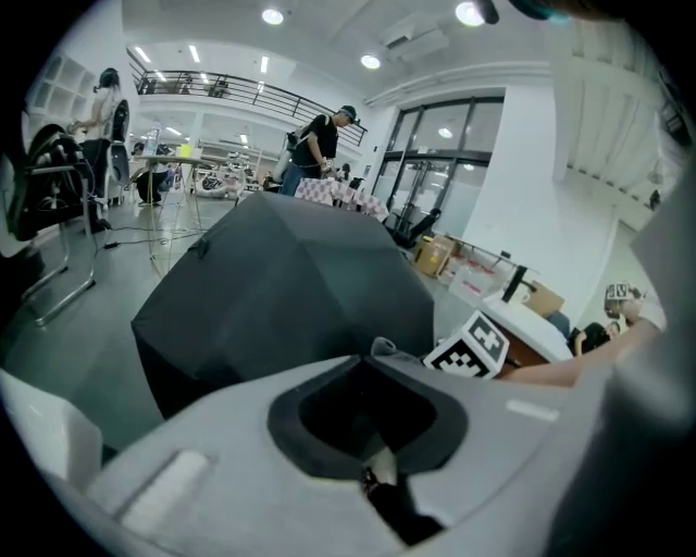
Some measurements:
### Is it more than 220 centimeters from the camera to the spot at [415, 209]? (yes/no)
Yes

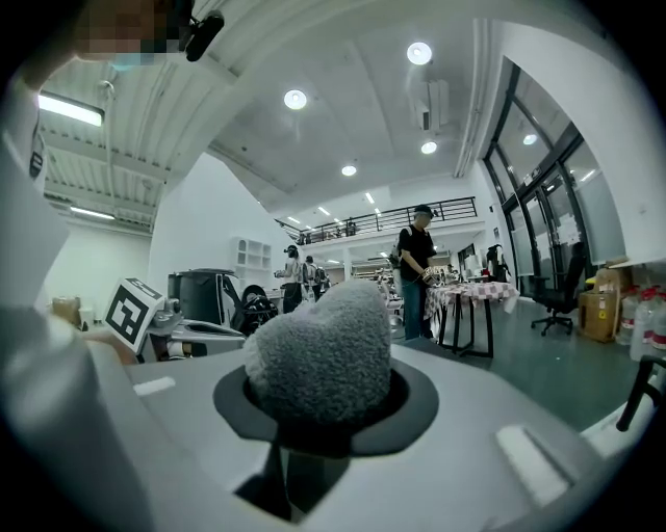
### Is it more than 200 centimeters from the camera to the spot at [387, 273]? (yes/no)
Yes

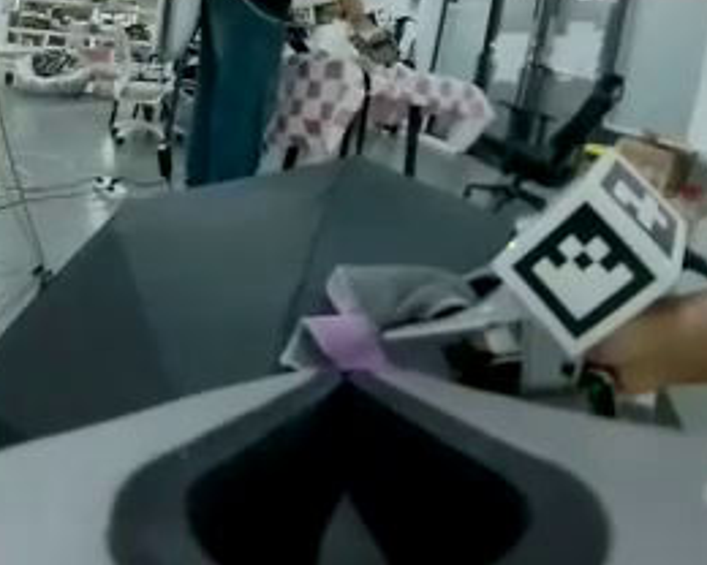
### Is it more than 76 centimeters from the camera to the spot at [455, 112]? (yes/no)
Yes

